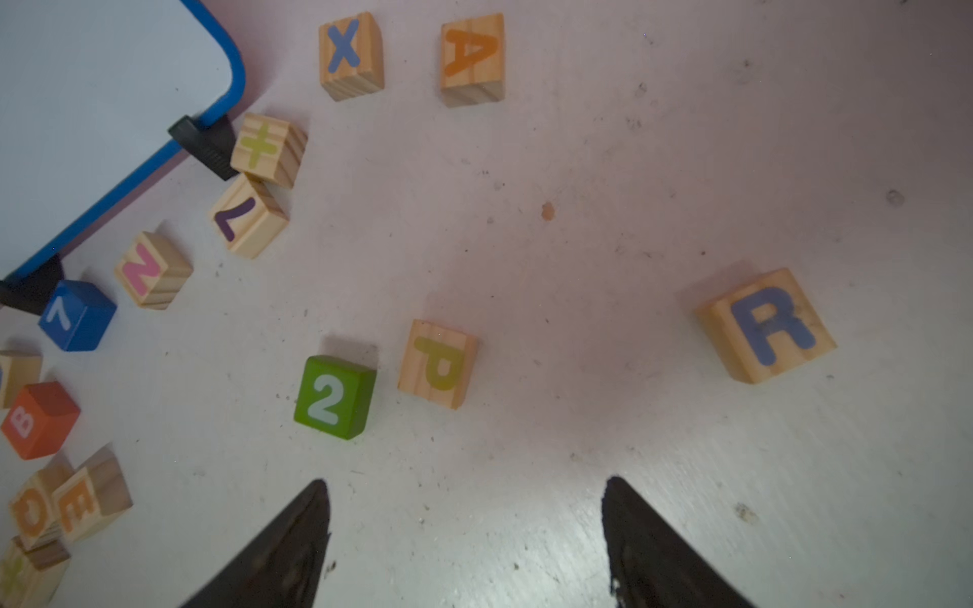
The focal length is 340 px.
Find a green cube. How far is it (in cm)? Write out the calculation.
Position in the image: (336, 383)
Edge pixels: (300, 388), (368, 405)
Apparent span = √((368 − 300)² + (405 − 388)²) = 70 px
Actual span ≈ 3.4 cm
Distance = focal length × actual span / apparent span = 340 × 3.4 / 70 = 16.5 cm
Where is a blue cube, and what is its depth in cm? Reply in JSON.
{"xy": [79, 311], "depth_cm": 20.2}
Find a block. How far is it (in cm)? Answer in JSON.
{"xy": [768, 334], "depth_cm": 12.5}
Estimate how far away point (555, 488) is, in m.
0.151
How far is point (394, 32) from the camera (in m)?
0.188
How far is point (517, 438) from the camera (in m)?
0.156
